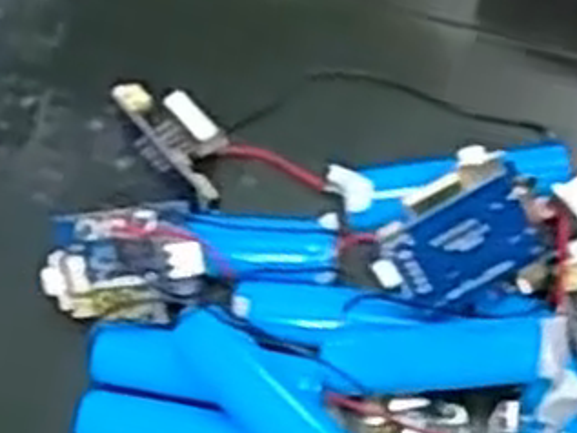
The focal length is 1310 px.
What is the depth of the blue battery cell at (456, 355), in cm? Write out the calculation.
Opposite edges: (317, 359), (566, 349)
Real size: about 5.0 cm
Apparent size = sqrt((566 - 317)^2 + (359 - 349)^2) = 249 px
Distance = focal length * real size / apparent size = 1310 * 5.0 / 249 = 26.3 cm
